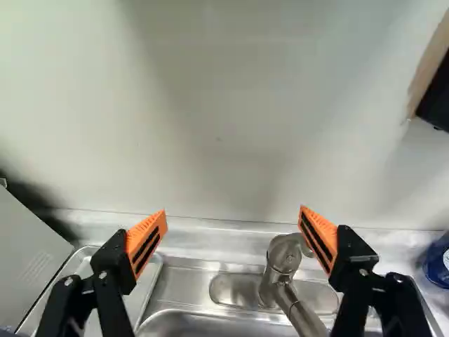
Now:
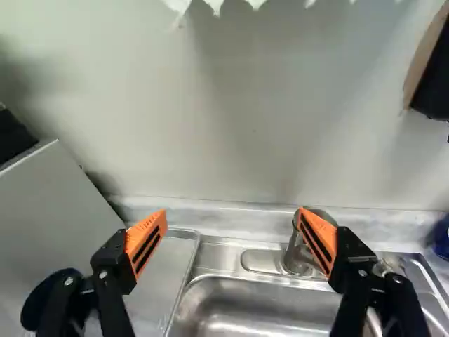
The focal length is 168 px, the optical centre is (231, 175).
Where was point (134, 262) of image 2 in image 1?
on the gripper
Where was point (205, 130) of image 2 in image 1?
[154, 135]
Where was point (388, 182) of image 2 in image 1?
[380, 200]
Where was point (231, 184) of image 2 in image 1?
[196, 200]
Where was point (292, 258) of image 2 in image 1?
[266, 293]
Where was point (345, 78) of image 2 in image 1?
[335, 71]
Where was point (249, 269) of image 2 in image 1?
[218, 302]
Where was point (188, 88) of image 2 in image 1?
[121, 78]
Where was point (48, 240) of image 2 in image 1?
out of view
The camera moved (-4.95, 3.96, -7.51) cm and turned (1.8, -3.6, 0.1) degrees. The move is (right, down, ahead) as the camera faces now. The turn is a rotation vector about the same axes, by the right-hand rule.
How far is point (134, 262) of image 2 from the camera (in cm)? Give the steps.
Match in image 1: it moves with the camera, so can't triangulate
Estimated depth ≈ 12.4 cm
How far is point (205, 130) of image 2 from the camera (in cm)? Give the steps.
Match in image 1: (154, 135)
Lens distortion: small
Without the rotation = (154, 135) rotated by (-1.8, 3.6, -0.1) degrees = (167, 142)
Shift in x = 167 - 205 = -38 px
Pixels from centre = 167 - 231 = -64 px
Depth = (focal length × move right - pixels from centre × move ahead) / shift = (168 × (-4.95) - (-64) × (-7.51)) / (-38) = (-831.6 - 480.64) / (-38) = -1312.24 / (-38) = 34.5 cm
